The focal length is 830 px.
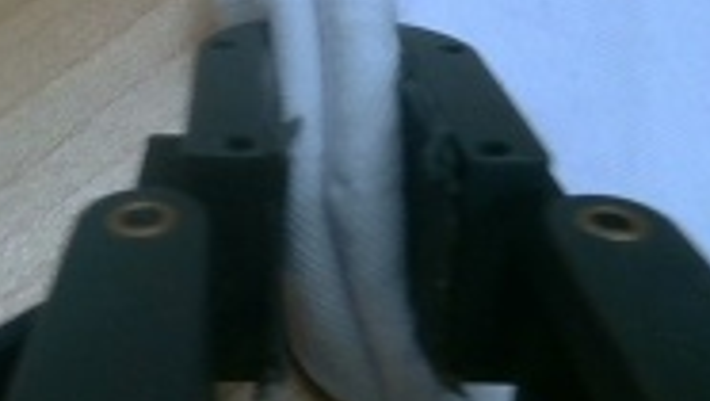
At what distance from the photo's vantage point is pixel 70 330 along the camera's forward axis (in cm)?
6.1

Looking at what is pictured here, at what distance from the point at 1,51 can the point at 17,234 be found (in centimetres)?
2.6

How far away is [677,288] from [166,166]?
0.046 m

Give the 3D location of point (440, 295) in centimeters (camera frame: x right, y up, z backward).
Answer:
(0.8, -0.9, -8.4)

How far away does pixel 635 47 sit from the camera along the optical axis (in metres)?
0.122

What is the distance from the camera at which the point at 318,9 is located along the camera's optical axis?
101 mm

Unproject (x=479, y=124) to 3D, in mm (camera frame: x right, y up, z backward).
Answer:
(12, 8, -84)

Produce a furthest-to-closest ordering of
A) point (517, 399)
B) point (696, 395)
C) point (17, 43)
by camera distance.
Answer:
point (17, 43) > point (517, 399) > point (696, 395)

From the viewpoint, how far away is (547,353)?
7.8 centimetres

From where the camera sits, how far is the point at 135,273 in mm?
67

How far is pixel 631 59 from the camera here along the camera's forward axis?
0.397 feet

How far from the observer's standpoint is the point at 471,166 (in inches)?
3.07

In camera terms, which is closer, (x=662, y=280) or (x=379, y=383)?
(x=662, y=280)

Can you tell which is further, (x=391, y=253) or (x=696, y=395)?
(x=391, y=253)

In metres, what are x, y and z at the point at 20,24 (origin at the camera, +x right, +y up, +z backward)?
(-0.046, 0.024, -0.109)

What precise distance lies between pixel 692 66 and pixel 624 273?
0.067m

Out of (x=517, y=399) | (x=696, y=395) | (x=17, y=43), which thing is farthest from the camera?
(x=17, y=43)

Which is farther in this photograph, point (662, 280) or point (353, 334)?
point (353, 334)

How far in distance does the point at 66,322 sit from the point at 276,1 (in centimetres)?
5.3

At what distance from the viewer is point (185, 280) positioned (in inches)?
2.61

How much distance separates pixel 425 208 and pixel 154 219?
1.09 inches

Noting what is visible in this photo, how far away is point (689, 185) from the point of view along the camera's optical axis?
0.382 ft

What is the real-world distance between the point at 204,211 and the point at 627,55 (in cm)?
7.4
